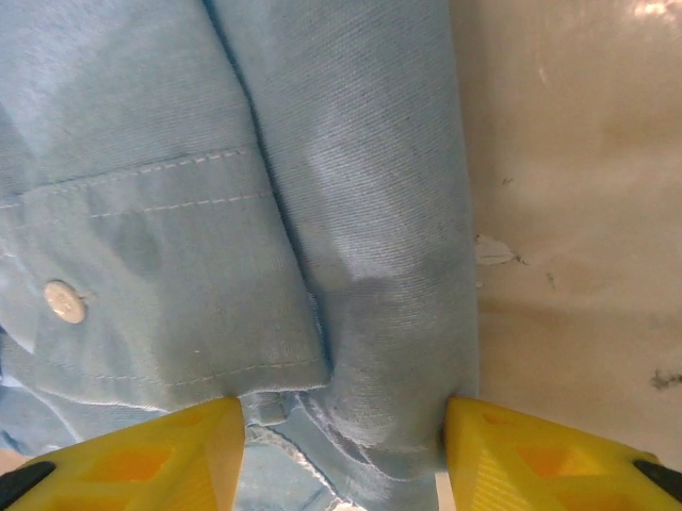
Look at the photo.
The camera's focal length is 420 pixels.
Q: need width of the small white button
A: That'd be about 11 millimetres.
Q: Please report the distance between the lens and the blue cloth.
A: Roughly 76 millimetres.
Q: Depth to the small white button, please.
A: 99 millimetres from the camera.
